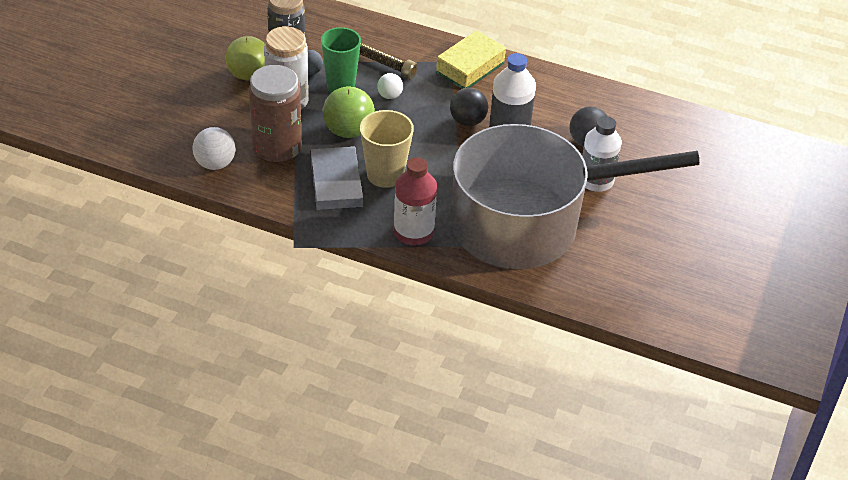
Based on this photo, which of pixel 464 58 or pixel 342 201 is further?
pixel 464 58

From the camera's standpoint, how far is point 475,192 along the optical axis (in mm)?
2239

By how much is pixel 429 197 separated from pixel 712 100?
1627 mm

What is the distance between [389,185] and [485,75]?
12.63 inches

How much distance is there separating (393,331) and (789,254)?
1.024m

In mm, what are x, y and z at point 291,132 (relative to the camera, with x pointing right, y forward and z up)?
(-208, 2234, 169)

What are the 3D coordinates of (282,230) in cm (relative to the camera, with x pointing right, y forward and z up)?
(-21.7, 218.9, 1.5)

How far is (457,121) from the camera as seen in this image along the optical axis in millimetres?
2332

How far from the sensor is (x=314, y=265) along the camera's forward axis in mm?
3095

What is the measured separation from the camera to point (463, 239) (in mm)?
2148

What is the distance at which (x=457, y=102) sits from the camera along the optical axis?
2.314 meters

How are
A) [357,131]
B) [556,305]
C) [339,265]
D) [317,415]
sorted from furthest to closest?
[339,265] > [317,415] > [357,131] > [556,305]

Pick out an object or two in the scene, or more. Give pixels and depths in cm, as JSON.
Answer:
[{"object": "ball", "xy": [469, 107], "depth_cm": 230.6}, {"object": "sponge", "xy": [470, 60], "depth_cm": 241.3}]

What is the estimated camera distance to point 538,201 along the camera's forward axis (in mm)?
2231

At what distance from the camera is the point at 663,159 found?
83.28 inches

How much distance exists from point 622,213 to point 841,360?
0.457 m

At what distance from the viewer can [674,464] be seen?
277.0 cm

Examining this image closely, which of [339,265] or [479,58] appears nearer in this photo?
[479,58]
